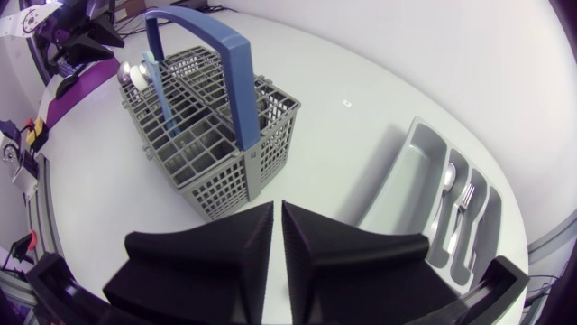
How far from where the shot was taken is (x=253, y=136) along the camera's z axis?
6.42 inches

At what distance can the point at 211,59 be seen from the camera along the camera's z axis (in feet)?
0.831

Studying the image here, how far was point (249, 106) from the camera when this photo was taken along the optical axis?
0.139 m

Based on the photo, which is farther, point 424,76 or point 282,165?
point 424,76

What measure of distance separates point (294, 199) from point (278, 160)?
6.1 centimetres

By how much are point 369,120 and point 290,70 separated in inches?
8.52

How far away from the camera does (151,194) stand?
0.256 m

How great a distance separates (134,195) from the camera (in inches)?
9.89

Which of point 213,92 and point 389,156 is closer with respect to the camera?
point 213,92

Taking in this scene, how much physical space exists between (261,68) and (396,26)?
1.327 feet

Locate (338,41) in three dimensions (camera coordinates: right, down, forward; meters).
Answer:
(0.194, -0.367, 0.595)

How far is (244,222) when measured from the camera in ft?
0.234

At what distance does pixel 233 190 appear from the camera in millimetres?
201

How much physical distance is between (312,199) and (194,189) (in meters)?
0.172

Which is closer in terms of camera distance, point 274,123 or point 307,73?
point 274,123

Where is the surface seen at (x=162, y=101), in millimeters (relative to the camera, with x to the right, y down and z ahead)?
(-114, -49, 172)

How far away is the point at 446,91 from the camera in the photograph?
0.433 metres

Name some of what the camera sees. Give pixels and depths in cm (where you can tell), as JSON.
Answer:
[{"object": "fork", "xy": [464, 203]}, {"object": "organizer", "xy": [410, 167], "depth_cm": 31.6}, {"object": "spoon", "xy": [448, 176], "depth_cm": 27.9}]
